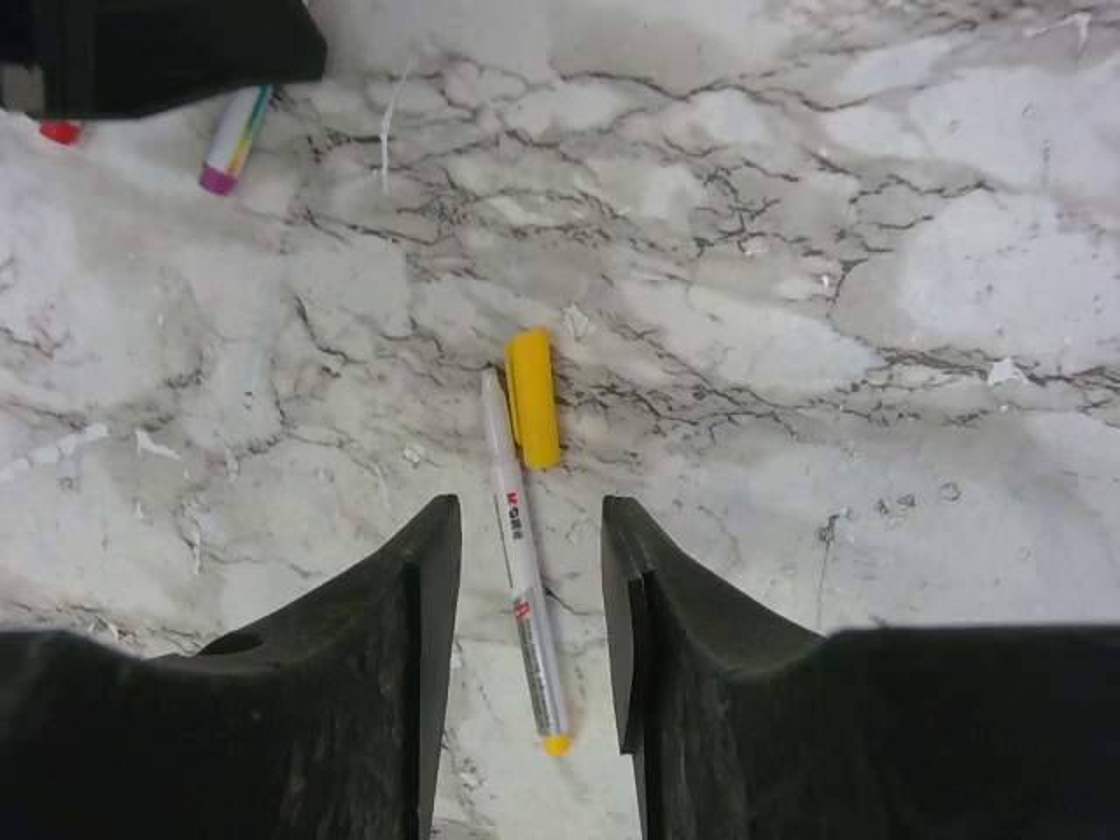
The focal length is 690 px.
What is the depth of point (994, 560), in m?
0.202
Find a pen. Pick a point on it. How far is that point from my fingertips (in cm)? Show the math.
Where the fingertips would meet: at (531, 508), depth ≈ 14.9 cm
Pen: at (531, 613), depth ≈ 21.9 cm
Ahead = object depth - fingertip depth = 21.9 - 14.9 = 7.0 cm
Right of the fingertips ≈ -0.3 cm
Down from the fingertips ≈ 4.2 cm
Straight-line distance = sqrt(ahead^2 + right^2 + down^2) = sqrt(7.0^2 + (-0.3)^2 + 4.2^2) = 8.2 cm
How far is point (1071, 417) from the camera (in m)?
0.192
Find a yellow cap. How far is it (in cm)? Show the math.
Position in the image: (527, 350)
Edges: (524, 333), (538, 467)
Size in pixels = sqrt((538 - 524)^2 + (467 - 333)^2) = 135 px
Real size ≈ 4.0 cm
Depth = focal length * real size / size in pixels = 690 * 4.0 / 135 = 20.4 cm
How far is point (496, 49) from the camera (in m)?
0.200
